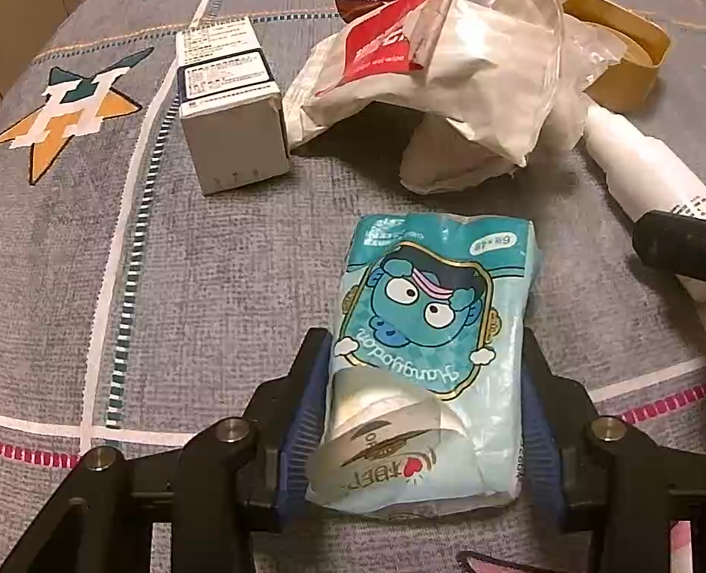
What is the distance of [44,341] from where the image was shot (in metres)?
0.137

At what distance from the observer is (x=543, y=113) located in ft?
0.369

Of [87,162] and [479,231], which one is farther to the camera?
[87,162]

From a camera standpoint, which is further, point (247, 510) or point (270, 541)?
point (270, 541)

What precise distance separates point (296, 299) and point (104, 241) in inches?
3.21

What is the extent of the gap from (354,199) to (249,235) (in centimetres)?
3.9

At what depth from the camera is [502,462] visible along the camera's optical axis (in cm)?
9.6

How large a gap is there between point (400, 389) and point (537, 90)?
0.088 meters

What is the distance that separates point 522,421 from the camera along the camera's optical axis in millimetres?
98

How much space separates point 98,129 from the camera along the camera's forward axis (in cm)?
19.3

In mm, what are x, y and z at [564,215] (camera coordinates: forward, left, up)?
(157, -78, 25)

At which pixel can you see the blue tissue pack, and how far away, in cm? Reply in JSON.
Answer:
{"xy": [433, 361], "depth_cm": 10.7}

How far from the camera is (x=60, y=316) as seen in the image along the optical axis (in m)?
0.142

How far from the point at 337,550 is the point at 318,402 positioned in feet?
0.136

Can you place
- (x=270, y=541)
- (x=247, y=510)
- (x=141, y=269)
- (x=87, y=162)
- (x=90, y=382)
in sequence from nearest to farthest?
(x=247, y=510) < (x=270, y=541) < (x=90, y=382) < (x=141, y=269) < (x=87, y=162)

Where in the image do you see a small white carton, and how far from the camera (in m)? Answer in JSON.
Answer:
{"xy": [233, 113], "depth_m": 0.142}

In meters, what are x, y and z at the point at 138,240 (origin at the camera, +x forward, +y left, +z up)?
(0.158, 0.080, 0.015)

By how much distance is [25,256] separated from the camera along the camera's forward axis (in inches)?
6.10

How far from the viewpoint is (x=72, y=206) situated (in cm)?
16.8

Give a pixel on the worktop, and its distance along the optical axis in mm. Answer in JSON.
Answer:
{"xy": [49, 308], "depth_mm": 143}
